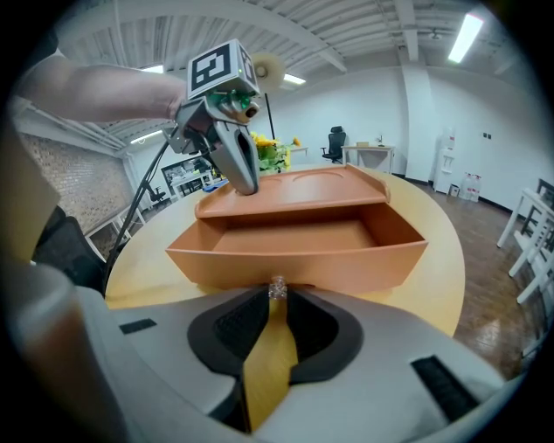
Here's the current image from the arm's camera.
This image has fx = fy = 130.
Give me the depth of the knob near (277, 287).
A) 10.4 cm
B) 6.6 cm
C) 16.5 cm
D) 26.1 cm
A) 10.4 cm
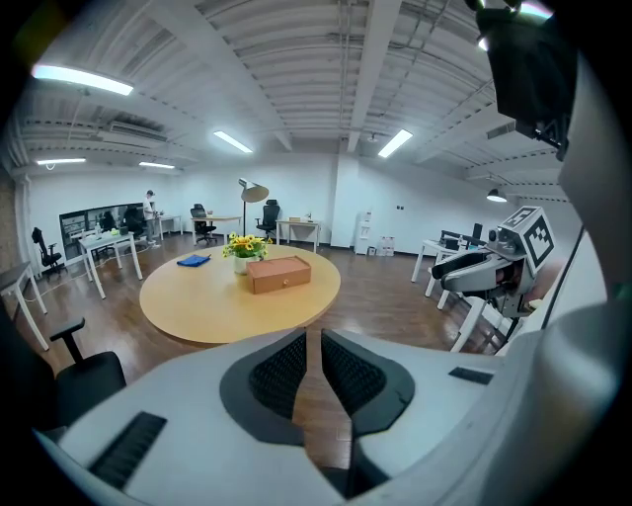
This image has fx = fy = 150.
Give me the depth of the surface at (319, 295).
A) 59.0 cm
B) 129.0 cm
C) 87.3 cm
A) 59.0 cm
